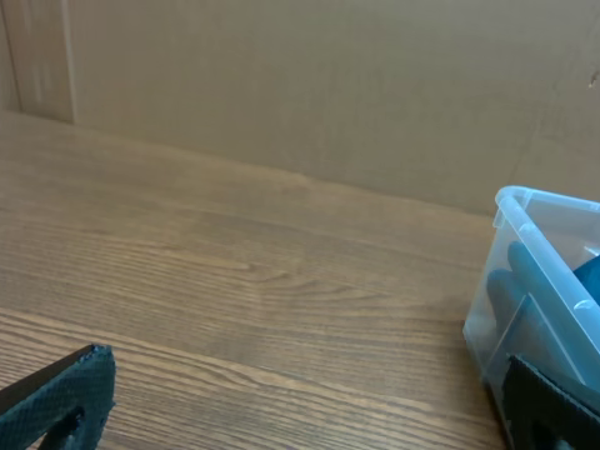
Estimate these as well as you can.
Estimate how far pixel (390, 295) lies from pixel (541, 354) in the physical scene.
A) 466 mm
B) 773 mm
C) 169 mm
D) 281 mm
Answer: C)
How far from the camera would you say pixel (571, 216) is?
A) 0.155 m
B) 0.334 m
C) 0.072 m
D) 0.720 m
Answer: B)
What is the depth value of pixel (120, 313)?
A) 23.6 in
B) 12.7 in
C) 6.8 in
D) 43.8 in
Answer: B)
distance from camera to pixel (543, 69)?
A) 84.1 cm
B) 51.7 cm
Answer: B)
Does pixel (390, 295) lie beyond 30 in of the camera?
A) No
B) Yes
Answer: A)
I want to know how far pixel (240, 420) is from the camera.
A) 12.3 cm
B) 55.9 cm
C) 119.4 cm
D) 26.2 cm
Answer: D)
